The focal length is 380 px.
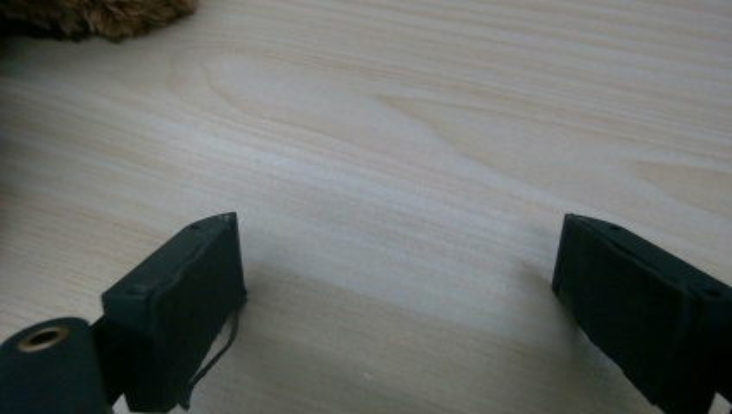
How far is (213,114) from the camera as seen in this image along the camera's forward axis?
131 mm

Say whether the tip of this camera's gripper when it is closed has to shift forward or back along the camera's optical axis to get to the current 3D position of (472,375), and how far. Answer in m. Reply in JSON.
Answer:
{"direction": "back", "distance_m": 0.022}

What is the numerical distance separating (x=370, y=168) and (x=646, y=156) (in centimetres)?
9.1

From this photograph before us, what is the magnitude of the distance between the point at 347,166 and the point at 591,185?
0.077m

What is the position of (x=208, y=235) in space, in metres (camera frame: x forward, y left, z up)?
(0.074, 0.031, -0.006)

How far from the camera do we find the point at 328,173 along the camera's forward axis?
11.9cm

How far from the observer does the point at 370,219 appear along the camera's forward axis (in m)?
0.111

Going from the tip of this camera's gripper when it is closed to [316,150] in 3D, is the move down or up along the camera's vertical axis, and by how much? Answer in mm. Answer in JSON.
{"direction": "up", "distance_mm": 25}

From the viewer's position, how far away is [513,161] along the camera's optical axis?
12.1cm

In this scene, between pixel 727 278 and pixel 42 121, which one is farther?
pixel 42 121

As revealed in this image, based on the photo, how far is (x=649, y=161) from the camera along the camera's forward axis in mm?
121

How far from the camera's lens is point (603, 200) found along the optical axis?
0.114 metres

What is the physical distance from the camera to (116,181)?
0.385 feet

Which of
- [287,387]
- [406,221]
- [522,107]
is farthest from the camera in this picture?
[522,107]

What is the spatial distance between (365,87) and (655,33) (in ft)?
0.398

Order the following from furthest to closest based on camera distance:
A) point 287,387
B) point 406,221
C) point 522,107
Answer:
point 522,107 > point 406,221 > point 287,387

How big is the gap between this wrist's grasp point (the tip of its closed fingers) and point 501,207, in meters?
0.033

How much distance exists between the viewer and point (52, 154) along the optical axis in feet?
0.403

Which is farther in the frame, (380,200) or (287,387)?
(380,200)

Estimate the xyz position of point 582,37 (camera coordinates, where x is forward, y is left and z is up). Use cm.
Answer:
(15.0, -8.8, 6.9)

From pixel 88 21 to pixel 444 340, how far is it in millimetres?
167

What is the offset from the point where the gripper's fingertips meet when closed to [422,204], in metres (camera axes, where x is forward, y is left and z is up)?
(0.001, -0.008, 0.007)

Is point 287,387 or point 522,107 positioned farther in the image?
point 522,107

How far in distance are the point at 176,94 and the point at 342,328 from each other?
4.08 inches

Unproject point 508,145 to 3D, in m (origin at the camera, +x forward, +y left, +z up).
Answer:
(0.124, -0.047, 0.020)

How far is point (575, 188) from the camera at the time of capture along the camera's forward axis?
116mm

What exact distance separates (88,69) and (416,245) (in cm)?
14.0
